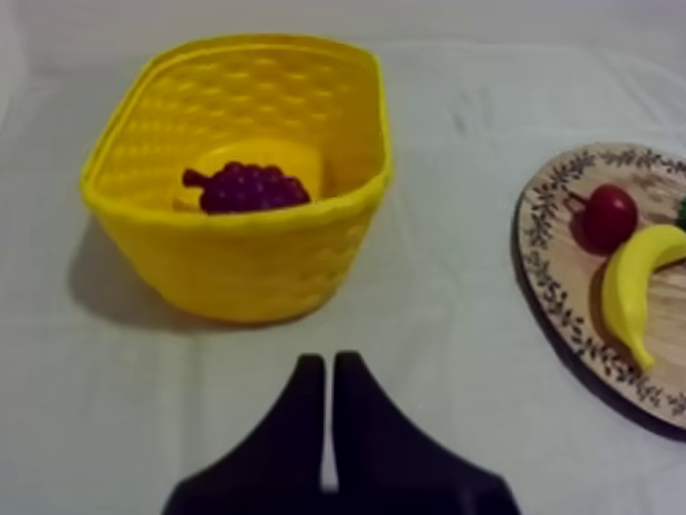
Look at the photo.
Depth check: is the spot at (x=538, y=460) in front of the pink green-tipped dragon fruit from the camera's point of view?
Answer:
pink green-tipped dragon fruit not found
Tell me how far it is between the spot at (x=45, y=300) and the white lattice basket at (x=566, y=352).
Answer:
not visible
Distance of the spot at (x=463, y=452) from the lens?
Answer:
11.8 in
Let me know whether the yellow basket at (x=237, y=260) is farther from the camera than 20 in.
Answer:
no
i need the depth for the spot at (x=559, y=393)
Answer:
12.9 in
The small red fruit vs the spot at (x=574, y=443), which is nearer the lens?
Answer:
the spot at (x=574, y=443)
